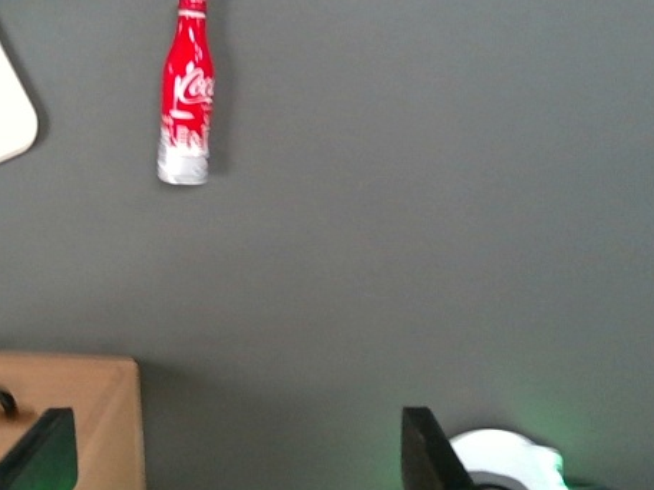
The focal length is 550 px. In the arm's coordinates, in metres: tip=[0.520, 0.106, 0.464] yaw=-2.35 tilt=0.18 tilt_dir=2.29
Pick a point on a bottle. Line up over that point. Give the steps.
Bottle: pixel (190, 63)
Going straight down, the gripper lands at: (265, 149)
Error right in the image: about -0.069 m
Error up in the image: about 0.091 m
Image right, in the arm's axes = (cos(yaw), sin(yaw)) = (cos(-2.35), sin(-2.35)) = (-0.703, -0.711)
Image up, in the arm's axes = (-sin(yaw), cos(yaw)) = (0.711, -0.703)
Move = error right * image right + error up * image up = -0.069 * (-0.703, -0.711) + 0.091 * (0.711, -0.703) = (0.113, -0.015) m
Goal = tip + move = (0.520, 0.106) + (0.113, -0.015) = (0.633, 0.091) m
Distance to move = sqrt(0.113^2 + (-0.015)^2) = 0.114 m
Lined up before moving (within 0.02 m)? 0.114 >= 0.02, so no
